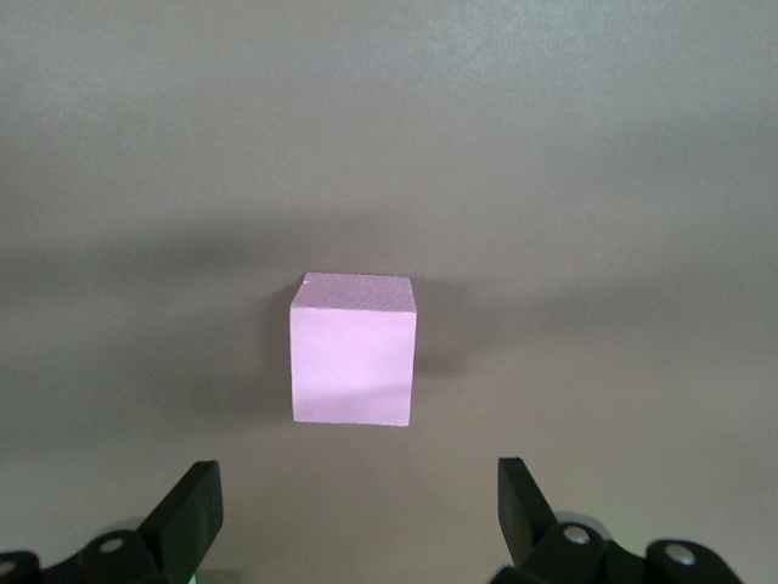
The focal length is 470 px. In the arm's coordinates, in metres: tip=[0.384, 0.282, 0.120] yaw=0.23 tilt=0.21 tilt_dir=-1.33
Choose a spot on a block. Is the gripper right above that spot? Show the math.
Block: pixel (354, 348)
Going straight down, the gripper lands at: (366, 382)
Gap right in the picture ≈ -0.005 m
Gap up in the picture ≈ 0.018 m
Picture right, in the arm's axes = (cos(yaw), sin(yaw)) = (cos(0.23), sin(0.23)) = (0.974, 0.228)
Picture up, in the arm's axes = (-sin(yaw), cos(yaw)) = (-0.228, 0.974)
Move = gap right * picture right + gap up * picture up = -0.005 * (0.974, 0.228) + 0.018 * (-0.228, 0.974) = (-0.009, 0.016) m
Goal = tip + move = (0.384, 0.282) + (-0.009, 0.016) = (0.375, 0.298) m
Distance to move = sqrt((-0.009)^2 + 0.016^2) = 0.018 m
Lined up (within 0.02 m)? 0.018 < 0.02, so yes
